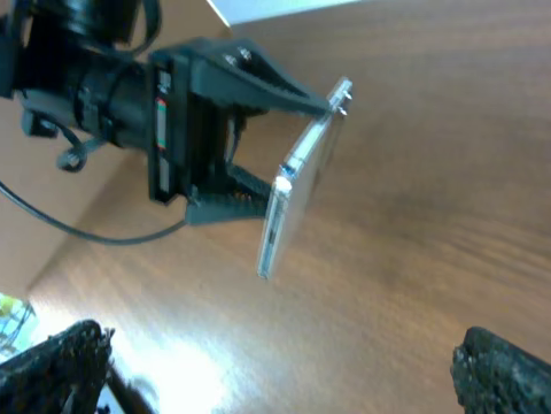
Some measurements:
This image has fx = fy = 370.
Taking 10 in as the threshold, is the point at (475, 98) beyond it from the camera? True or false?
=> True
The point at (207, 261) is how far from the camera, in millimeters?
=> Looks like 529 mm.
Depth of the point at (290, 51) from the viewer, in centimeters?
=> Somewhere near 72.6 cm.
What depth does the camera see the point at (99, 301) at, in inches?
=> Looks like 24.6 in.
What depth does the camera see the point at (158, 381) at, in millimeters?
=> It's roughly 461 mm from the lens.
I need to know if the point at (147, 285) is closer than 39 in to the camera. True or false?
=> True
